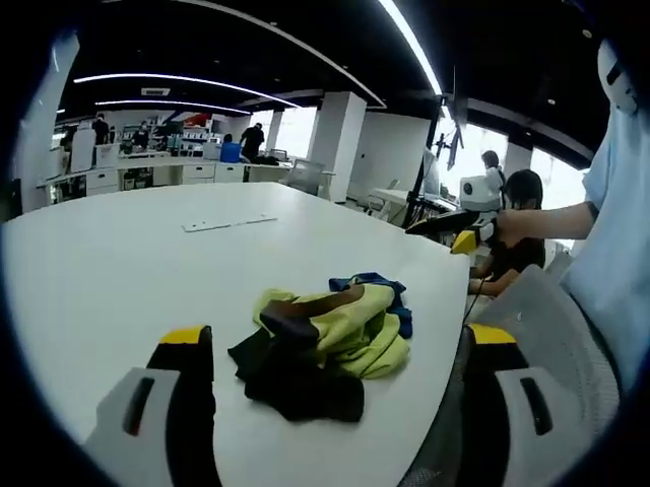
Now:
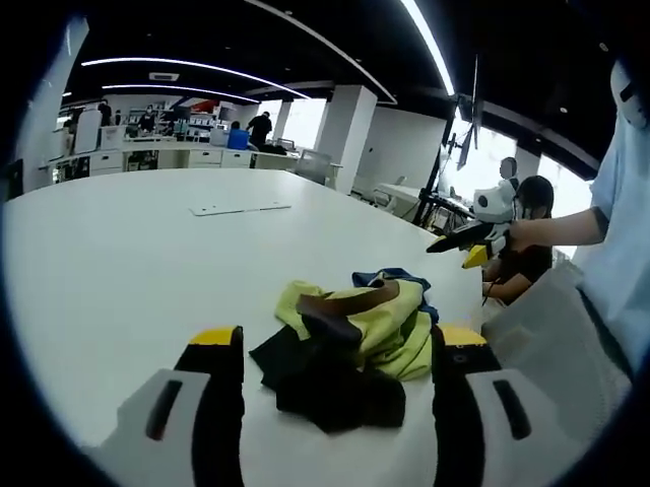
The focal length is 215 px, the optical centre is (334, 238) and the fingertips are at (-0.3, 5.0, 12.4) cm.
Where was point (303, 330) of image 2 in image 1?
[269, 330]
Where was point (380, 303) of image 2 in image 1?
[339, 306]
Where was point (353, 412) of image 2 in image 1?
[314, 406]
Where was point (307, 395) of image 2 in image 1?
[271, 386]
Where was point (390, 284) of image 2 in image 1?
[355, 288]
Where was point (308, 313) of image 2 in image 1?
[270, 316]
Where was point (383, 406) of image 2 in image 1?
[342, 402]
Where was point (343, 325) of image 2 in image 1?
[302, 326]
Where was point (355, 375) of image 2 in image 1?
[316, 372]
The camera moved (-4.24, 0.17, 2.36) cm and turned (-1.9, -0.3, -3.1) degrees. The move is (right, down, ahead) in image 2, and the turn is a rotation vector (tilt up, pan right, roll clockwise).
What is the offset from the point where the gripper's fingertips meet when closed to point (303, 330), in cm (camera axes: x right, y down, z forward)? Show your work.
In image 1: (269, 330)
Lens distortion: too large to triangulate
Depth ≈ 21.3 cm
Right of the camera ≈ -3.4 cm
Down from the camera ≈ 9.8 cm
From the fingertips = (right, down, depth) − fingertips = (-3.4, 9.8, 21.3) − (-0.3, 5.0, 12.4) = (-3.1, 4.8, 8.9) cm
Would closing now pinch that exact spot? no
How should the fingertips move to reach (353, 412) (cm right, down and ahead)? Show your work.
In image 1: (314, 406)
Lens distortion: too large to triangulate
Depth ≈ 13.3 cm
Right of the camera ≈ 1.6 cm
Down from the camera ≈ 14.4 cm
From the fingertips = (right, down, depth) − fingertips = (1.6, 14.4, 13.3) − (-0.3, 5.0, 12.4) = (1.9, 9.4, 0.9) cm
Would closing now pinch that exact spot? no
